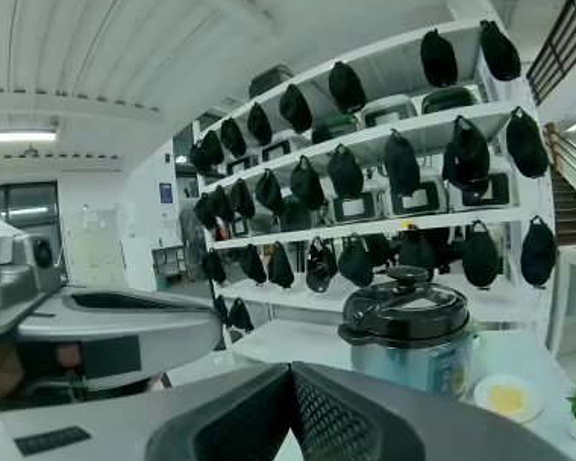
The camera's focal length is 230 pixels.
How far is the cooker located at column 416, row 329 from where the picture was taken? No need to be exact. Roughly 32 centimetres
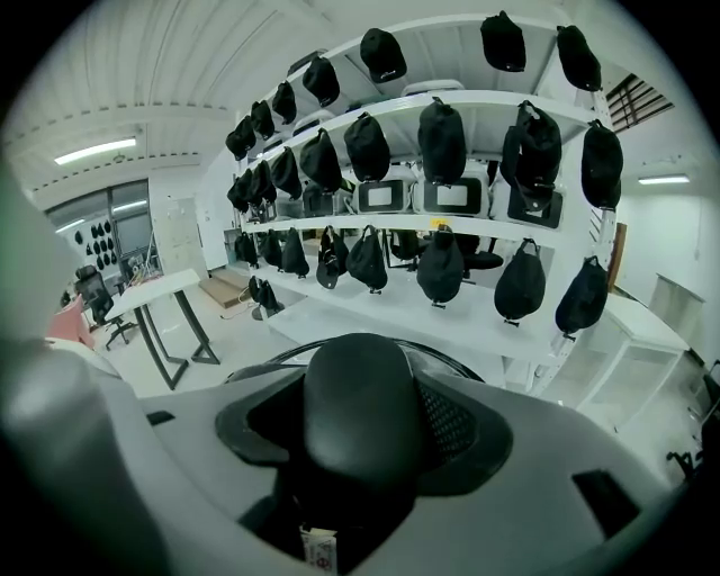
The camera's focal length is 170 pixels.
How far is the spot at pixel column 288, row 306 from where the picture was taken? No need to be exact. Roughly 171 centimetres
